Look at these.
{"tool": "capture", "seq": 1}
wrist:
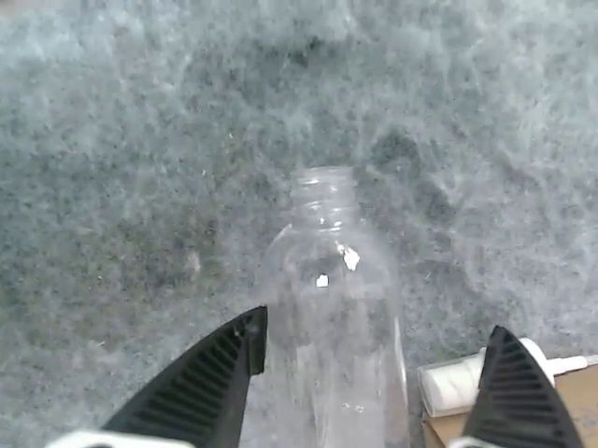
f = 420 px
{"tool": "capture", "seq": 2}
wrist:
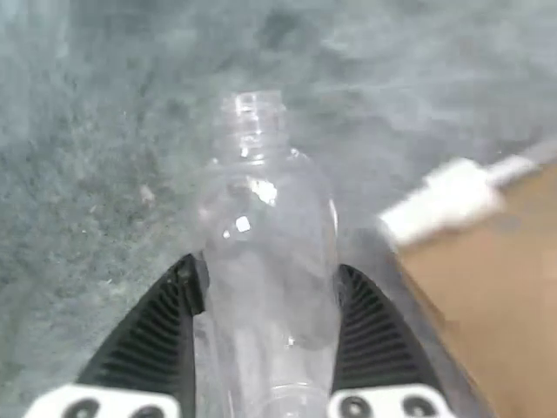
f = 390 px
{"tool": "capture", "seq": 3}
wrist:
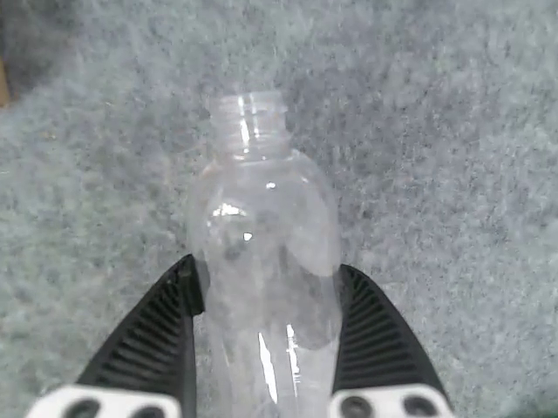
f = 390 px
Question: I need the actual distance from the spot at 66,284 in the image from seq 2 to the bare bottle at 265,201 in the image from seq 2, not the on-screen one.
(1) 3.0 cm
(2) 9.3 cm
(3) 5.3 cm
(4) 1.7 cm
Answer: (2) 9.3 cm

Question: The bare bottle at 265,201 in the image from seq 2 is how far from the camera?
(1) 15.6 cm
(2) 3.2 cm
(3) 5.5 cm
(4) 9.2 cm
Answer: (1) 15.6 cm

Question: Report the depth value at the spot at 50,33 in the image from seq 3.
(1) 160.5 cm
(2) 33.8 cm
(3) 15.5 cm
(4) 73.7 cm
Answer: (3) 15.5 cm

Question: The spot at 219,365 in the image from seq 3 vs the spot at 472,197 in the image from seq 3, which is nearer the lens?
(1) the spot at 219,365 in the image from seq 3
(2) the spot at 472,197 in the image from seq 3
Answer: (1) the spot at 219,365 in the image from seq 3

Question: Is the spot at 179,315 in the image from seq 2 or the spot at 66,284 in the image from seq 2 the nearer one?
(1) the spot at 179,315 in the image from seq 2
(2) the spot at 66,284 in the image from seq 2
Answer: (1) the spot at 179,315 in the image from seq 2

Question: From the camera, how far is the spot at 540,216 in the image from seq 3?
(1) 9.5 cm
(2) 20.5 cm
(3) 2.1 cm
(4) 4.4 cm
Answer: (2) 20.5 cm

